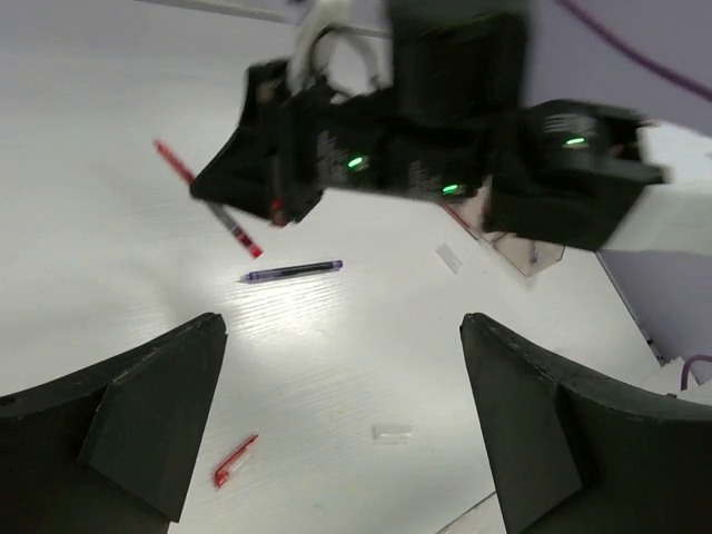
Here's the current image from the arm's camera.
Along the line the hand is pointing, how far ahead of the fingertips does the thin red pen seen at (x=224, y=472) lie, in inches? 0.6 inches
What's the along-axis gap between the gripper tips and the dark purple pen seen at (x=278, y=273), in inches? 8.2 inches
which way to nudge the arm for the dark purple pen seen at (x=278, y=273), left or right left
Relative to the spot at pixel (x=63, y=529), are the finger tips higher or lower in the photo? higher
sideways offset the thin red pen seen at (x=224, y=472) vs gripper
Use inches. 4.2 inches left
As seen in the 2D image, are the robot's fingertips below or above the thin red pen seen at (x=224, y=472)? above
